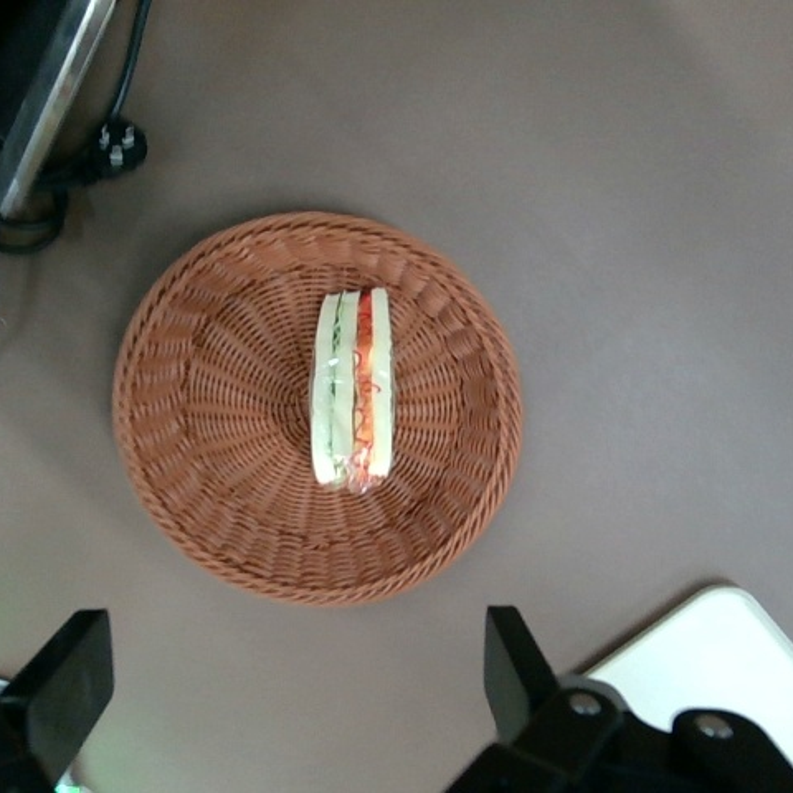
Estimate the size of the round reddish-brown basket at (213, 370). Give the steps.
Actual size ≈ 29.0 cm
Edges: (114, 408), (521, 408)
Apparent size = 521 - 114 = 407 px
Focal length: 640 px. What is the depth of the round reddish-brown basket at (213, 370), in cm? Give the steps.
Distance from the camera = focal length * actual size / apparent size = 640 * 29.0 / 407 = 45.6 cm
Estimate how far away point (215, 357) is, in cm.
49.0
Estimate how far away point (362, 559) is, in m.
0.509
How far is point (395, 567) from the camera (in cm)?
49.6
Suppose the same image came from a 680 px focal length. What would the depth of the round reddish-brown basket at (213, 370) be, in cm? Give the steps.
Distance from the camera = focal length * actual size / apparent size = 680 * 29.0 / 407 = 48.5 cm
